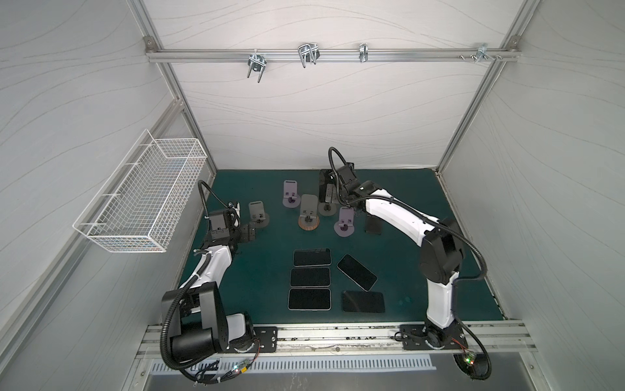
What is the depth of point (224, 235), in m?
0.693
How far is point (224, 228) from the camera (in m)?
0.691
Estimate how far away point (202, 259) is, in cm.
56.2
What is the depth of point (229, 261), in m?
0.620
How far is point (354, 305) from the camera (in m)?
1.079
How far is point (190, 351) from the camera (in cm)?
41.2
